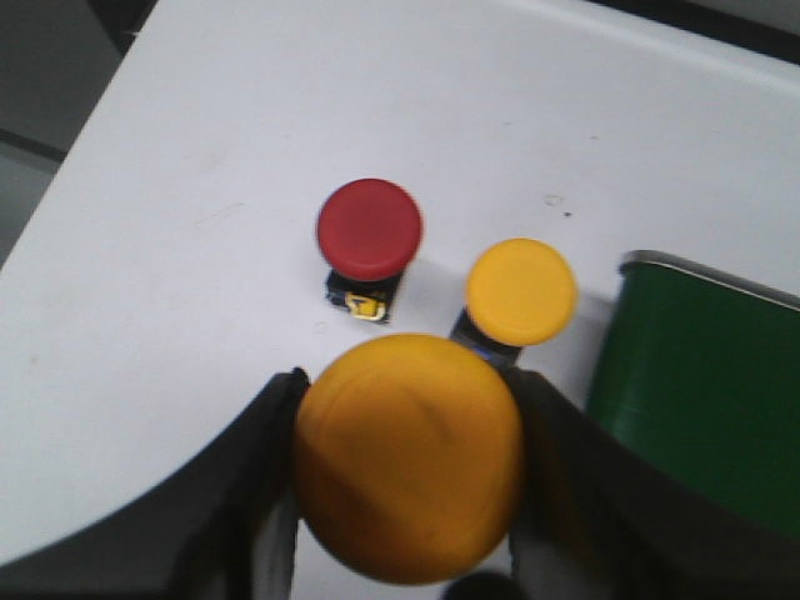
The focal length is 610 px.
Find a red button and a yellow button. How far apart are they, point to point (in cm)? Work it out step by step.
Red button: at (370, 221), depth ≈ 21.5 cm
Yellow button: at (520, 284), depth ≈ 20.9 cm
Difference across the image ≈ 5.6 cm
Depth difference = 21.5 - 20.9 = 0.6 cm
Straight-line distance = √(difference across the image² + depth difference²) = √(5.6² + 0.6²) = 5.6 cm
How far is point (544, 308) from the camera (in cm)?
20.7
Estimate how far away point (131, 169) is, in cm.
30.1
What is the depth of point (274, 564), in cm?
9.7
